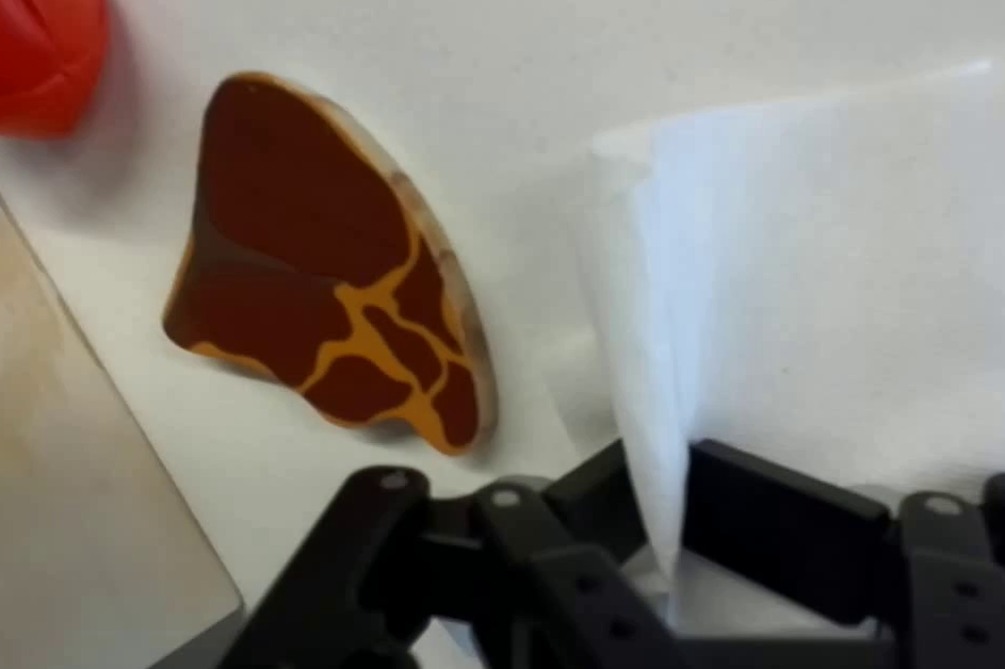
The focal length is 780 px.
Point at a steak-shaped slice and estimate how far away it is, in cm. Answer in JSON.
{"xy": [320, 295], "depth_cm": 16.5}
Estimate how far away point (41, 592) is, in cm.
15.8
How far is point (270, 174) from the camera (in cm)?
16.5
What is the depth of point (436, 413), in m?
0.16
